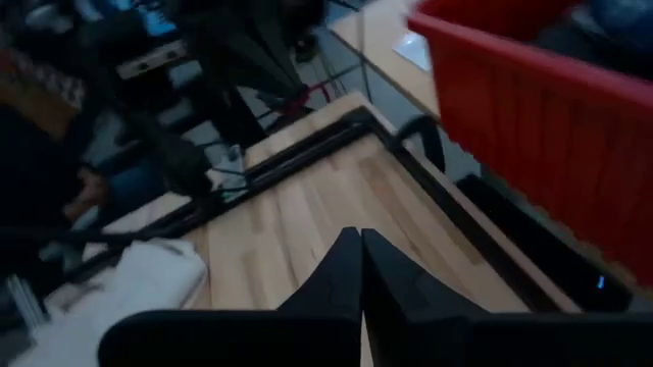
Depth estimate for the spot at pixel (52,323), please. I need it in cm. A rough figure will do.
About 56 centimetres
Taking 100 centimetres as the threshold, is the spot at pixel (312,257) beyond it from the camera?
No
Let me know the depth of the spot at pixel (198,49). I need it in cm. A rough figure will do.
About 23 centimetres
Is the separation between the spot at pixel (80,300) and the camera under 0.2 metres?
No
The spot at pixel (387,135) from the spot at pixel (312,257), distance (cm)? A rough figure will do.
About 28 centimetres
